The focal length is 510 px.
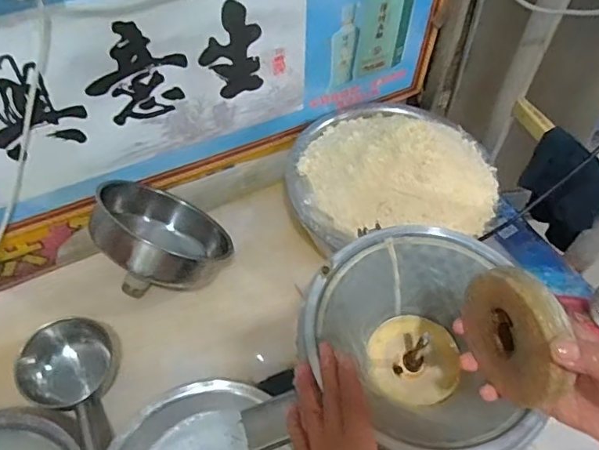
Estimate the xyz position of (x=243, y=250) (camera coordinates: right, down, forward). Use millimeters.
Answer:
(-115, 53, 1066)

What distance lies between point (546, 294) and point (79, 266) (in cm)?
88.6

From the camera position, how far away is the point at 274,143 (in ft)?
3.65

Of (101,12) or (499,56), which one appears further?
(499,56)

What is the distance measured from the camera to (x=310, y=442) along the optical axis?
423 mm

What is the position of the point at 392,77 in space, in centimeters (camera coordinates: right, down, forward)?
(20.3, -32.2, 112.0)

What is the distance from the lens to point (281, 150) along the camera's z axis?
3.677ft

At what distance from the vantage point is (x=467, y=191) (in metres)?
0.94

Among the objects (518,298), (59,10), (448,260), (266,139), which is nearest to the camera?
(518,298)

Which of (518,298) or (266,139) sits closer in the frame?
(518,298)

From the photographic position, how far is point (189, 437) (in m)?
0.80

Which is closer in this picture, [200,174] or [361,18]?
[361,18]

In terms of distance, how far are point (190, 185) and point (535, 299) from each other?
83.0cm

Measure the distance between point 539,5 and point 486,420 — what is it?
0.76m

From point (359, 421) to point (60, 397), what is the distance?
65.0 centimetres

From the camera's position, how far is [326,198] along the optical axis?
3.107ft

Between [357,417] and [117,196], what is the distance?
0.71 metres

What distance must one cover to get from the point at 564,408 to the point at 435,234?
0.20 m

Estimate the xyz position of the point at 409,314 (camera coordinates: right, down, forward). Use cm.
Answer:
(12.2, 9.9, 57.0)

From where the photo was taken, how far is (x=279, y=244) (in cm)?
107.7

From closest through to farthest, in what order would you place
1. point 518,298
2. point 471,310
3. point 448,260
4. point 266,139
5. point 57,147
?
point 518,298, point 471,310, point 448,260, point 57,147, point 266,139

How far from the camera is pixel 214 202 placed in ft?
3.61

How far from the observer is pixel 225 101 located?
3.161 ft
